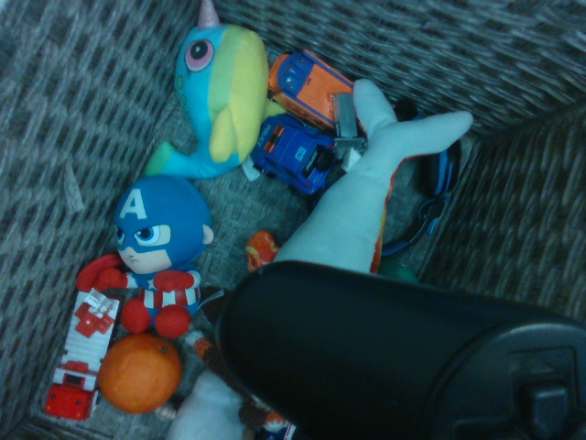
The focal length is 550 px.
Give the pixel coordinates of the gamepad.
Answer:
(385, 360)

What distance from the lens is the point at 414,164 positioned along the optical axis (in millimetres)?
490

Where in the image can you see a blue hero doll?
(150, 229)
